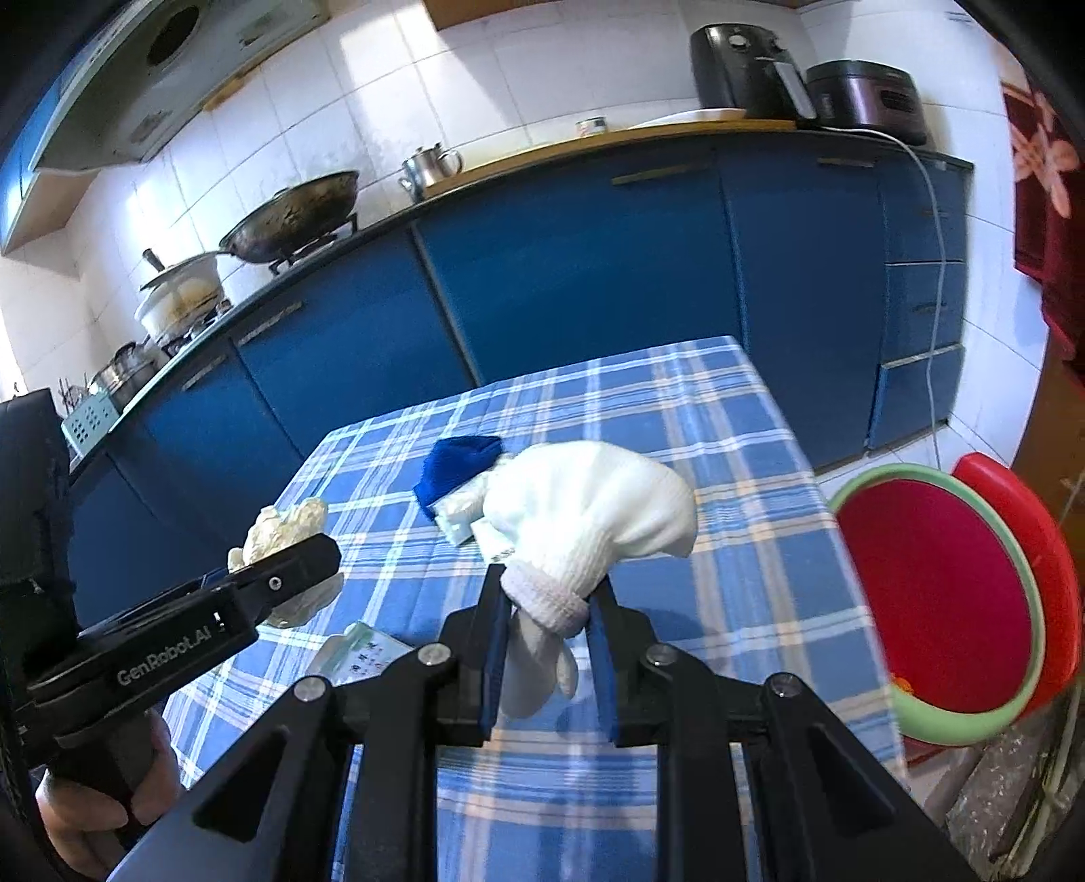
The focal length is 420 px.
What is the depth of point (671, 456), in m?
0.293
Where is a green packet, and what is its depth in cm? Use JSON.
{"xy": [356, 653], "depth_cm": 20.7}
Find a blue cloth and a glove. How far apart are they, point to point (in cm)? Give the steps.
Blue cloth: at (461, 457), depth: about 29.3 cm
Glove: at (578, 507), depth: about 11.2 cm
Offset across the image: about 7.1 cm
Depth offset = 29.3 - 11.2 = 18.1 cm
Total distance = sqrt(offset across the image^2 + depth offset^2) = sqrt(7.1^2 + 18.1^2) = 19.4 cm
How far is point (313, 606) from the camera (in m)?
0.154
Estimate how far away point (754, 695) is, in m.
0.068
